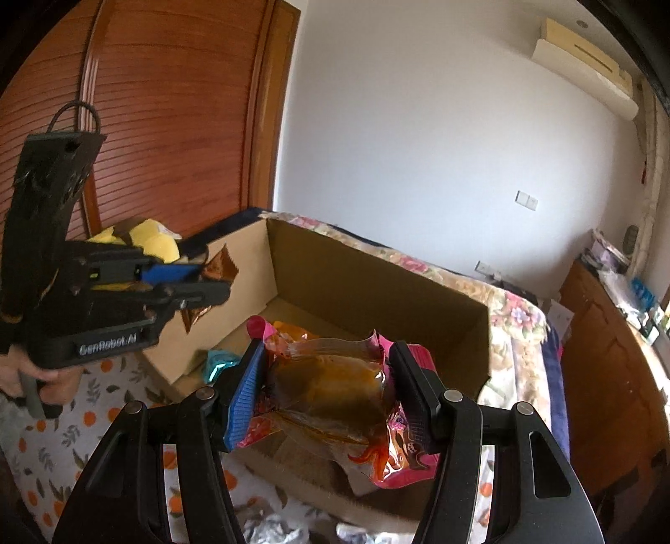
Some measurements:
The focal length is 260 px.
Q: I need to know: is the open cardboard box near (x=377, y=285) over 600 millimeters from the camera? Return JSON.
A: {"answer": false}
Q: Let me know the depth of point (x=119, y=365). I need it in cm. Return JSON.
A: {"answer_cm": 23.1}
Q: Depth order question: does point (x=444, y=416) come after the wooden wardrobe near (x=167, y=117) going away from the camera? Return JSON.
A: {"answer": false}
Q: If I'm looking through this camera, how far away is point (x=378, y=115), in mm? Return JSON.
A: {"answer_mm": 1542}
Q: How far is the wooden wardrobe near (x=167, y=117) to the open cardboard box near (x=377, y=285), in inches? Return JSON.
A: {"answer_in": 31.9}
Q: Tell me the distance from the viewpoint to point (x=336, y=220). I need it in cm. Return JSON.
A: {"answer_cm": 209.6}
